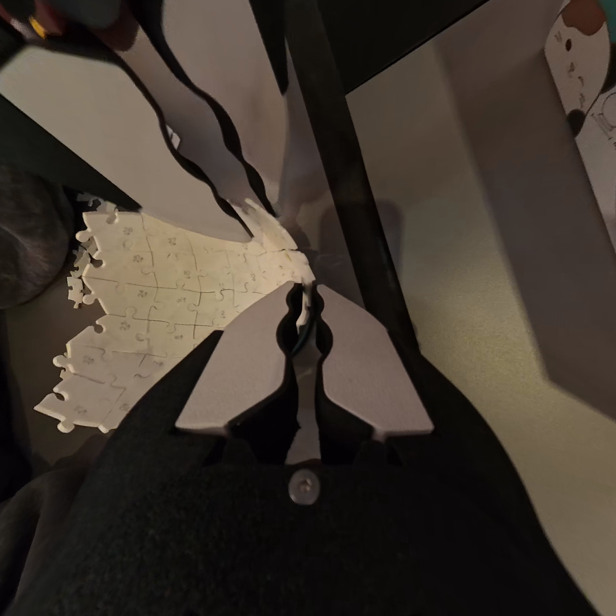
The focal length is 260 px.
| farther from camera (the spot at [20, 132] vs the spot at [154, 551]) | the spot at [20, 132] |
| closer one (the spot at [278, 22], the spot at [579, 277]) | the spot at [278, 22] |
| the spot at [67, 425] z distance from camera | 11.6 centimeters |
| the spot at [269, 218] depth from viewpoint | 12.5 centimeters |
